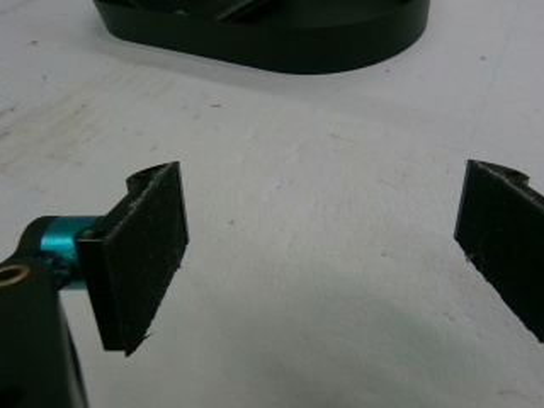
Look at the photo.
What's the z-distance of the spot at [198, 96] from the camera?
Approximately 0.237m.
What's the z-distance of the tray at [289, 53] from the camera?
Approximately 0.227m.
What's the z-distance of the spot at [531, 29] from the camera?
Approximately 0.231m.
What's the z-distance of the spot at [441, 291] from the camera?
Approximately 0.127m.
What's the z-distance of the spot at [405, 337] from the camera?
Approximately 0.119m.
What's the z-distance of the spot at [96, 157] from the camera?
Approximately 0.210m.
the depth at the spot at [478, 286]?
Approximately 0.126m.
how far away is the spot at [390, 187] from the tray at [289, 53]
About 0.115m apart.
